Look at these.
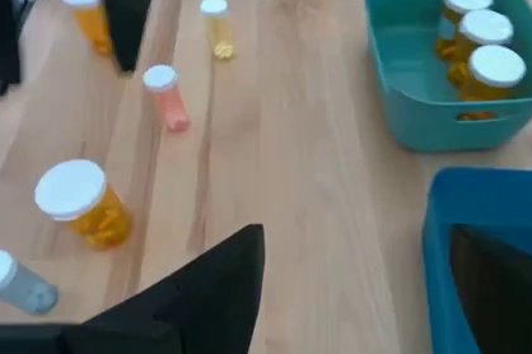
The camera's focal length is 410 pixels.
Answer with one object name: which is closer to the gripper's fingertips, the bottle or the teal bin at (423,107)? teal bin
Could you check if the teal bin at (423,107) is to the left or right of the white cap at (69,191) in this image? right
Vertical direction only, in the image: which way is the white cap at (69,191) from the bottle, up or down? down
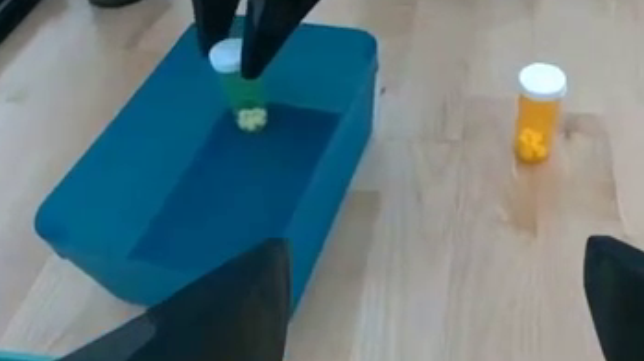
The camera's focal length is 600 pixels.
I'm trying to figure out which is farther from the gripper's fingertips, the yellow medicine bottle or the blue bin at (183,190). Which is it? blue bin
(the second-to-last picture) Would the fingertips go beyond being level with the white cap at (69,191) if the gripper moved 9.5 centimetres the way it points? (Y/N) N.
